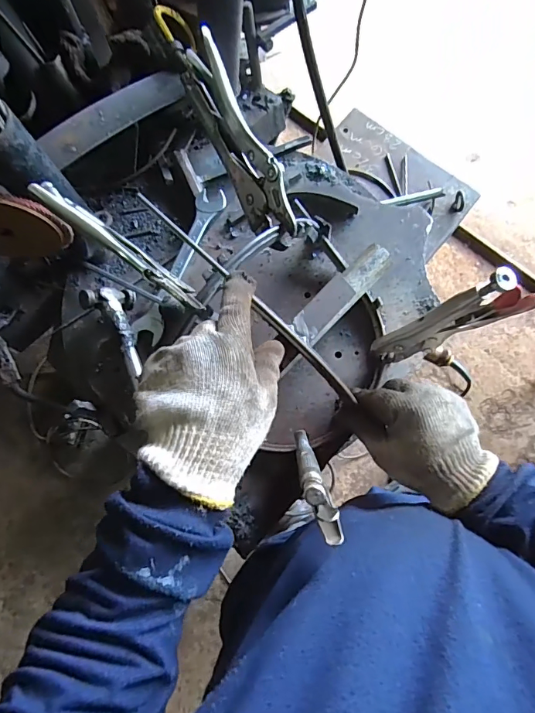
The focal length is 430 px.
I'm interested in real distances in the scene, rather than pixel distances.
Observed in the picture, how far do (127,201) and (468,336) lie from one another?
3.561 feet

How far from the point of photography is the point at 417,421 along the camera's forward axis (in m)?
0.370

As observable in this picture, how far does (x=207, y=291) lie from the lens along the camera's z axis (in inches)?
15.10

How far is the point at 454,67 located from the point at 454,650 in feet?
8.208

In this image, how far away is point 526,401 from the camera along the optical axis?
4.199 feet

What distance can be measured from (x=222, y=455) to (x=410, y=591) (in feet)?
0.452

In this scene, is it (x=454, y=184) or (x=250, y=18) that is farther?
(x=454, y=184)

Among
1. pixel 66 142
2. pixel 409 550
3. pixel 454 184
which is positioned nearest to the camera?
pixel 409 550

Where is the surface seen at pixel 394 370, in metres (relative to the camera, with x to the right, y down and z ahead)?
(0.137, 0.015, 0.468)

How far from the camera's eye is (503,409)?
126.9 centimetres

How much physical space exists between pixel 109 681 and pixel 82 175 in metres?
0.581

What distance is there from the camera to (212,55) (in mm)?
408

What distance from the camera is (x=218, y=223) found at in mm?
533

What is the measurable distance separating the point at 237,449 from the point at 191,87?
364 millimetres

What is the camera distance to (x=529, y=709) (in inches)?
7.45

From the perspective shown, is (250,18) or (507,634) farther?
(250,18)

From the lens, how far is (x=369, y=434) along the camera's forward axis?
16.11 inches

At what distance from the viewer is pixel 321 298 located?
0.397 meters

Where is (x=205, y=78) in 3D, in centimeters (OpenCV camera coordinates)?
(-6.0, -26.9, 42.1)

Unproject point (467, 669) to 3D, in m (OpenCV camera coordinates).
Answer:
(0.093, 0.145, 0.201)

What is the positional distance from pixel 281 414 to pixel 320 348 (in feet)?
0.276

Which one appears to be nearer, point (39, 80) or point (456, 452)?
point (456, 452)

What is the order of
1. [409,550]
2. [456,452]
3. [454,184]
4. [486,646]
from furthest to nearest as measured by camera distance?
[454,184], [456,452], [409,550], [486,646]
